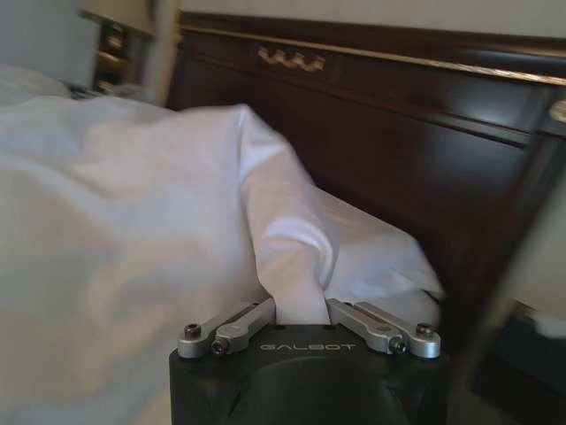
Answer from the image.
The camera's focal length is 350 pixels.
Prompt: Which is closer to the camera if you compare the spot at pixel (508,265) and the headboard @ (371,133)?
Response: the spot at pixel (508,265)

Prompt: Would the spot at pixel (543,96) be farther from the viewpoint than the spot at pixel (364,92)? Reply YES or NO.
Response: NO

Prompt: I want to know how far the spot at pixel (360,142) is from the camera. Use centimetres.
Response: approximately 97.6 cm

